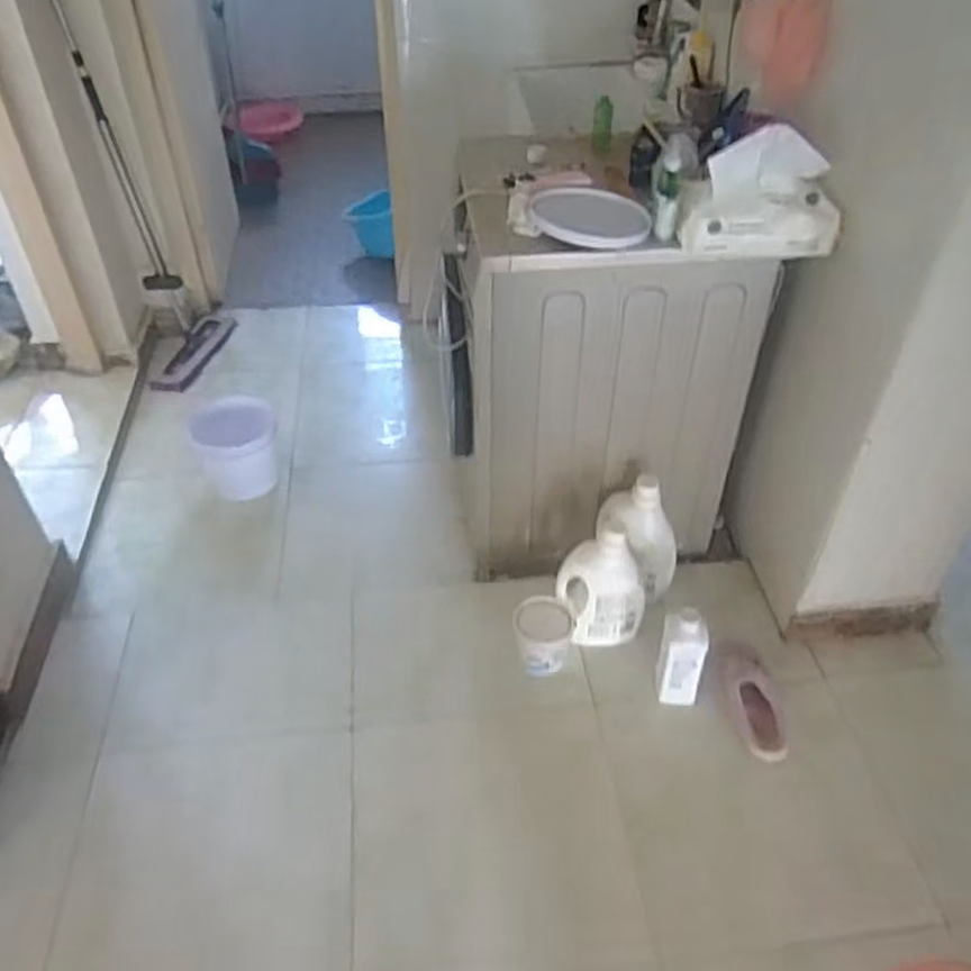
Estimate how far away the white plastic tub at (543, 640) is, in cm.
172.8
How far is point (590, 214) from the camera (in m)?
1.523
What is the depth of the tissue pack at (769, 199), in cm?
139.7
